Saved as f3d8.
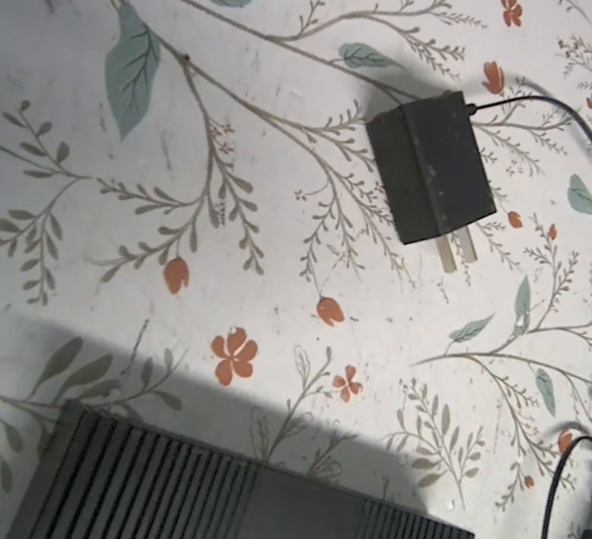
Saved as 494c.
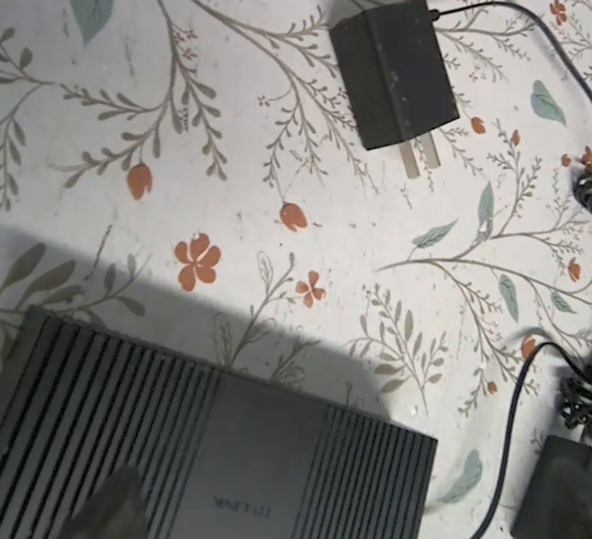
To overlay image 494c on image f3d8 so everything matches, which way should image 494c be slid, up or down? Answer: down
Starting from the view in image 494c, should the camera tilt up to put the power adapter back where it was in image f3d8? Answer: yes
